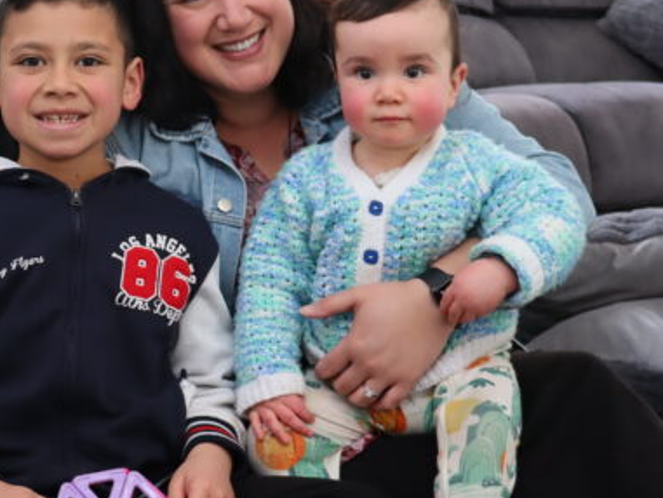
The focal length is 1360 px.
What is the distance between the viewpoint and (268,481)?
1237 millimetres

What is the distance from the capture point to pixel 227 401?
129 centimetres

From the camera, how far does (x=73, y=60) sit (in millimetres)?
1250

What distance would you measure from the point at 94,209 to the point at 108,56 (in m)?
0.15

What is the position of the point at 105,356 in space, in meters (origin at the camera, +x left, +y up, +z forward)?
(0.21, -0.10, 1.23)

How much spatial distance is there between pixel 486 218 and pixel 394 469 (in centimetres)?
25

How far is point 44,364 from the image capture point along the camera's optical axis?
1.21 meters

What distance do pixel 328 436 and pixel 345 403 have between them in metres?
0.04

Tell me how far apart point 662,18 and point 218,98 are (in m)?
2.74

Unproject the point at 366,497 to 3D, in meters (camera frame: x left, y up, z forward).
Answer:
(-0.03, -0.22, 1.21)

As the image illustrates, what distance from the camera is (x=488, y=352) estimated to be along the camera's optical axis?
51.8 inches

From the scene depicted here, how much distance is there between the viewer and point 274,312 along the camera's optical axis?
130cm

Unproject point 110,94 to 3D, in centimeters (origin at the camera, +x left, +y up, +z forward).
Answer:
(21, 15, 128)

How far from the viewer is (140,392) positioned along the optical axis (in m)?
1.24

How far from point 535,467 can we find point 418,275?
0.67 feet

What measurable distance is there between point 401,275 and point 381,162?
0.37ft

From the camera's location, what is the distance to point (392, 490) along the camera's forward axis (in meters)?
1.29

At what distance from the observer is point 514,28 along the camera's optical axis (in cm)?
382
